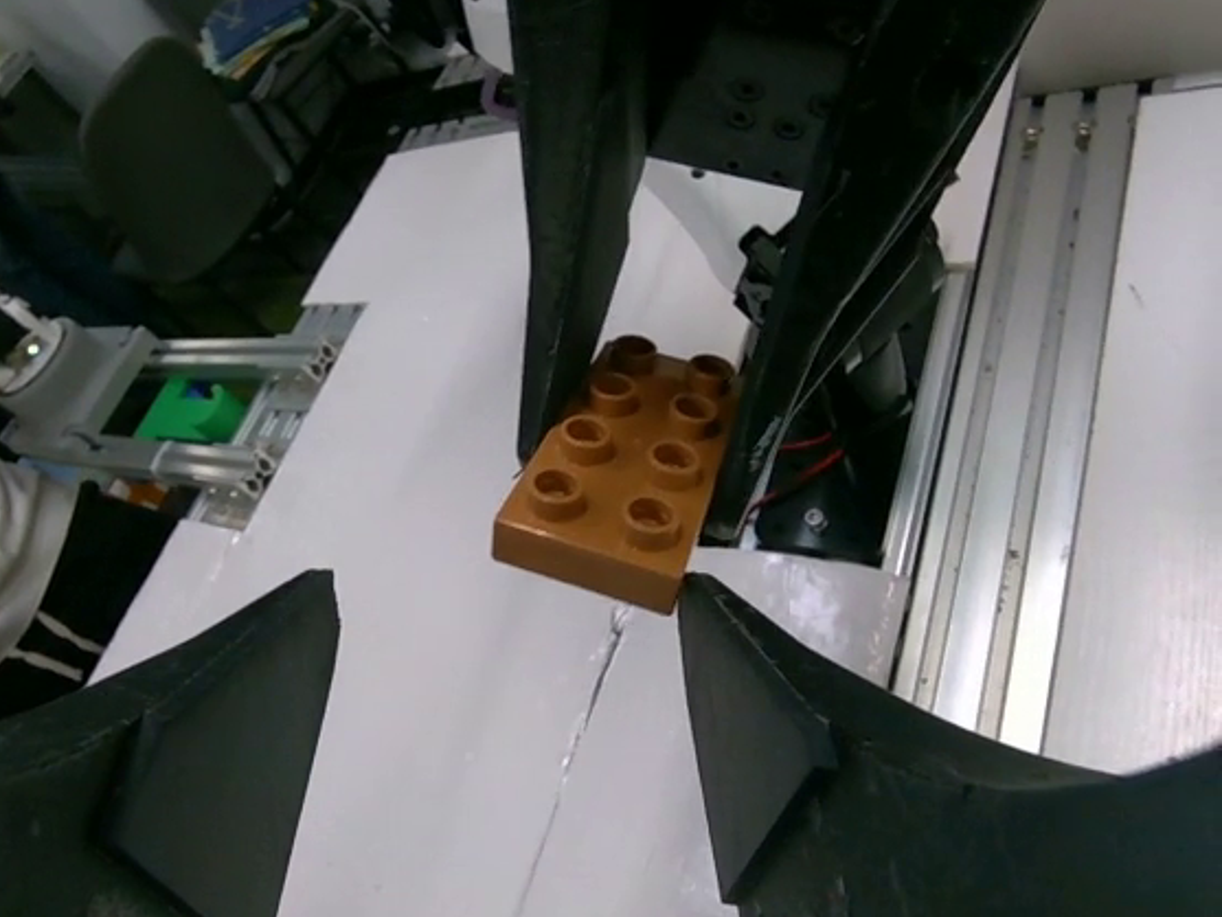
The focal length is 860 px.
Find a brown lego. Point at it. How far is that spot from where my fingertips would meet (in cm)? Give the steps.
Where the fingertips would meet: at (505, 589), depth: about 14.9 cm
Brown lego: at (604, 512), depth: about 14.3 cm
Ahead = object depth - fingertip depth = 14.3 - 14.9 = -0.6 cm
Right of the fingertips: about 1.7 cm
Down from the fingertips: about -1.4 cm
Straight-line distance = sqrt(ahead^2 + right^2 + down^2) = sqrt((-0.6)^2 + 1.7^2 + (-1.4)^2) = 2.3 cm
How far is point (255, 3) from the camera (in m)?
2.322
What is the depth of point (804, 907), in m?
0.076
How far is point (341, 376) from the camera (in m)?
0.752
